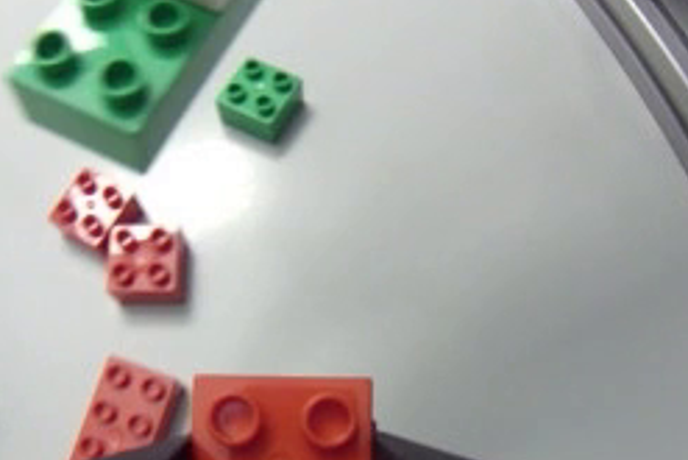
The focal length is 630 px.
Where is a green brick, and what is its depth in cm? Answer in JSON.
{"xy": [263, 93], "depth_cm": 29.4}
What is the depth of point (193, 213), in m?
0.296
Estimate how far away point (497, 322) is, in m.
0.270
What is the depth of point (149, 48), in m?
0.113
